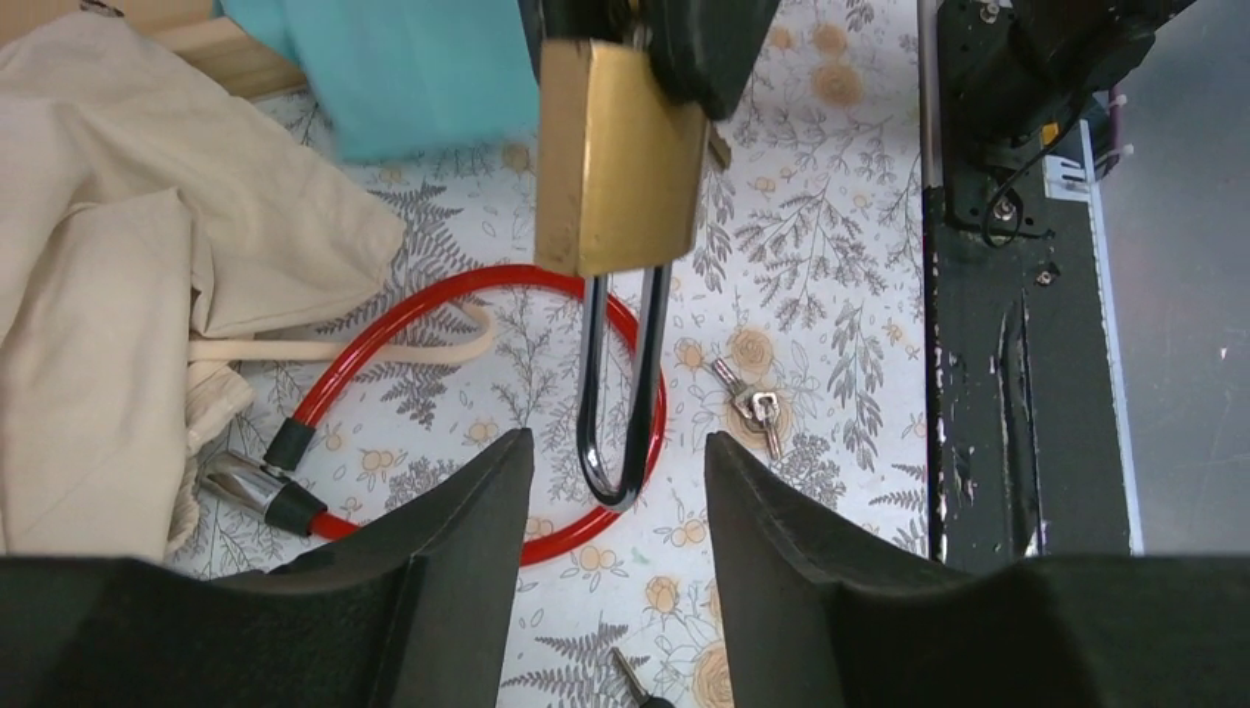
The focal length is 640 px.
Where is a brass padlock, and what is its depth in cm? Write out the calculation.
Location: (622, 140)
Opposite edges: (619, 270), (625, 46)
Apparent size = sqrt((625 - 619)^2 + (270 - 46)^2) = 224 px
Real size ≈ 2.5 cm
Depth = focal length * real size / apparent size = 640 * 2.5 / 224 = 7.1 cm
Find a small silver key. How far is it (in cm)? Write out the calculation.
Location: (765, 409)
Opposite edges: (764, 392), (767, 454)
Apparent size = sqrt((767 - 764)^2 + (454 - 392)^2) = 62 px
Real size ≈ 3.7 cm
Depth = focal length * real size / apparent size = 640 * 3.7 / 62 = 38.2 cm
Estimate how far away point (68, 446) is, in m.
0.275
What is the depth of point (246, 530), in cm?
33.4
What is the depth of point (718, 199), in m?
0.423
